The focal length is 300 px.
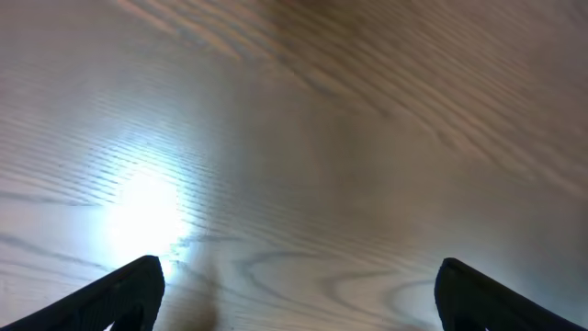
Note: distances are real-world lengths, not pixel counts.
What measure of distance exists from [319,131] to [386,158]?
0.090m

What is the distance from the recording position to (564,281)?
1.618 feet

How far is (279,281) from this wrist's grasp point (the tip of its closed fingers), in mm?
293

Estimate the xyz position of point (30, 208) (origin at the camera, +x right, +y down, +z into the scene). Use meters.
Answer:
(-0.252, 0.040, 0.280)

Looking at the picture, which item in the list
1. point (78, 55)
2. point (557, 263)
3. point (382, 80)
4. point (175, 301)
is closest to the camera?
point (78, 55)

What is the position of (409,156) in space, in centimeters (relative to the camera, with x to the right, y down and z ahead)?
(13.4, -1.1, 35.5)

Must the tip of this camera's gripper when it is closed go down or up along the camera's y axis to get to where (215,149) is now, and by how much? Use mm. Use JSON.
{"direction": "up", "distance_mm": 51}

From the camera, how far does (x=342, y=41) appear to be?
29.9 cm

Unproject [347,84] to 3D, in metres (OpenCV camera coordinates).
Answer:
(0.054, -0.086, 0.313)

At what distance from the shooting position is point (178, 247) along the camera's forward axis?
0.324 m

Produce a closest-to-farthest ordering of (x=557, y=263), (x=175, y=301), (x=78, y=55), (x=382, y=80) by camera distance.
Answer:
(x=78, y=55), (x=382, y=80), (x=175, y=301), (x=557, y=263)

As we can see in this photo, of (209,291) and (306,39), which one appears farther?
(209,291)

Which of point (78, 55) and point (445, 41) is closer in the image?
point (78, 55)

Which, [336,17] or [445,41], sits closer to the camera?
[336,17]

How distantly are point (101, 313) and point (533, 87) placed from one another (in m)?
0.471

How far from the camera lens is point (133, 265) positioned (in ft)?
0.276

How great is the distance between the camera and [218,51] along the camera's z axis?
27.6 cm

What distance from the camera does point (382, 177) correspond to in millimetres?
355

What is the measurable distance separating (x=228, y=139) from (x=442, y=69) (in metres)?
0.248

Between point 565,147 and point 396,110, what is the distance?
0.893ft

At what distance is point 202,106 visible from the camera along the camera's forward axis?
0.941 feet

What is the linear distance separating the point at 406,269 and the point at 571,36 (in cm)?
35.2

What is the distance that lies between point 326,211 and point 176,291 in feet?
0.637

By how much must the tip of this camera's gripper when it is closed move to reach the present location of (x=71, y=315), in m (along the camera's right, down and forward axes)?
(-0.045, -0.003, -0.035)

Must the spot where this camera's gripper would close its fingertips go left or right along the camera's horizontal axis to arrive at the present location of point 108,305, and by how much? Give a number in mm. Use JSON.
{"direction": "left", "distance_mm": 44}

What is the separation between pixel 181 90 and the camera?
0.279 metres

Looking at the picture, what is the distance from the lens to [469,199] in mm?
395
